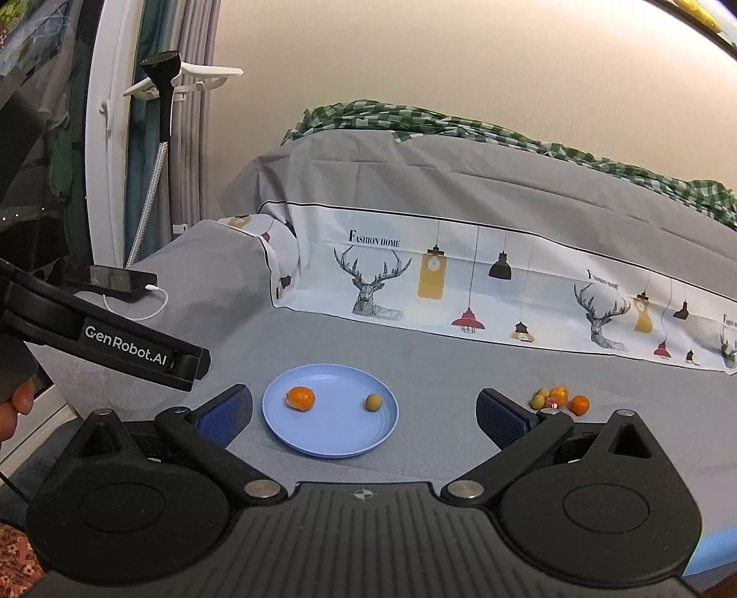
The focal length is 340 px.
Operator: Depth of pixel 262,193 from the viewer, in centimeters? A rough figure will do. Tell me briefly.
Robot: The camera is separated from pixel 262,193 by 90 centimeters.
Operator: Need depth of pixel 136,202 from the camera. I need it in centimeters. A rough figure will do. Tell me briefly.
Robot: In this image, the depth of pixel 136,202 is roughly 90 centimeters.
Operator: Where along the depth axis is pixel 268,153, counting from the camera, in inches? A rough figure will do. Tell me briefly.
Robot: From where the picture was taken, pixel 268,153 is about 34 inches away.
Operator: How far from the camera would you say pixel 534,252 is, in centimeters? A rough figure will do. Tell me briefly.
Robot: The z-distance from the camera to pixel 534,252 is 76 centimeters.
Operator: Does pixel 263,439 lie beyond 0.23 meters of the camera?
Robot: Yes.
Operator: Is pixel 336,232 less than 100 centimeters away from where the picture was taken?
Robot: Yes.
